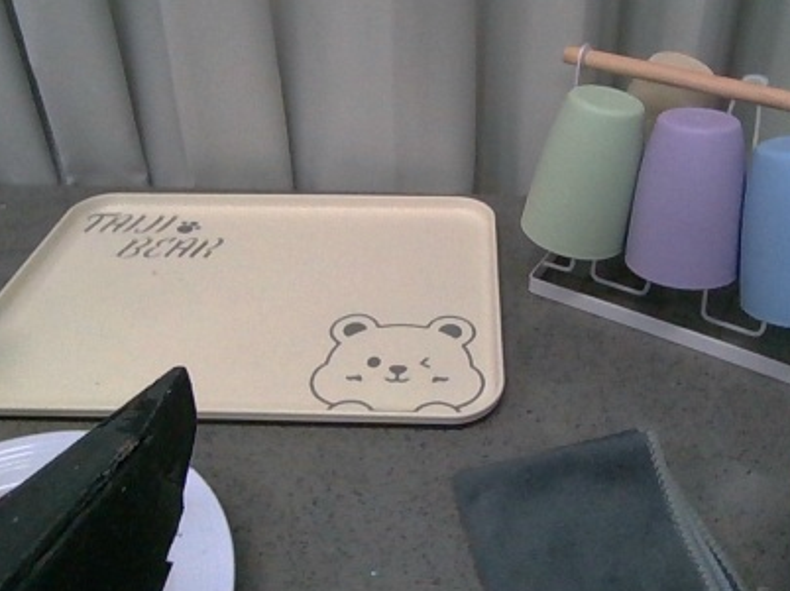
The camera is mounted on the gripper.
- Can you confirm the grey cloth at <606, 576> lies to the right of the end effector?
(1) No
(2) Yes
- 2
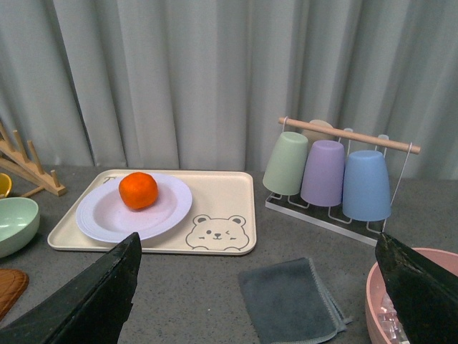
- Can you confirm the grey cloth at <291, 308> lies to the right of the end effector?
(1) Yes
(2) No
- 1
